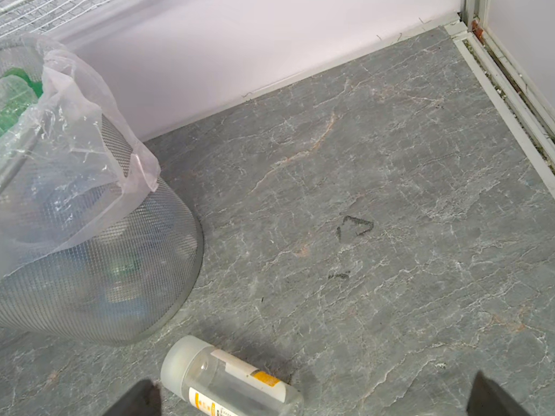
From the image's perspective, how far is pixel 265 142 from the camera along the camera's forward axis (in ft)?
1.959

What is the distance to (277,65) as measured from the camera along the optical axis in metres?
0.649

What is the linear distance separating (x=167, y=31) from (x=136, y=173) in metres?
0.299

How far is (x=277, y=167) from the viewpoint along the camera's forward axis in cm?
56.4

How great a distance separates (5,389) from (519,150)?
0.766 meters

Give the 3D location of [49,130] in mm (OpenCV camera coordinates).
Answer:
(-172, -57, 294)

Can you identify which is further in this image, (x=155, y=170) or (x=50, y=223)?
(x=155, y=170)

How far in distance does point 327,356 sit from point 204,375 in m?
0.134

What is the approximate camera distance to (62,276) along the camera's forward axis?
0.364 meters

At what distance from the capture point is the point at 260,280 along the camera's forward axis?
0.487m

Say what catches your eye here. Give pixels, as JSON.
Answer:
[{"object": "grey mesh bin", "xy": [106, 273]}]

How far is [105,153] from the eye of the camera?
328 mm

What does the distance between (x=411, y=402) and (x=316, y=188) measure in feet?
0.904

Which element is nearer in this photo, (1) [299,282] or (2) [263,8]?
(1) [299,282]

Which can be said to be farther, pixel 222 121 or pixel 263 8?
pixel 222 121

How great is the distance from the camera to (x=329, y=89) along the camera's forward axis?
0.599m

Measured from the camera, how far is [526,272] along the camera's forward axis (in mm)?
369

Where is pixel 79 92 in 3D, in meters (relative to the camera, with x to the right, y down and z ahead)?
(-0.157, -0.088, 0.307)
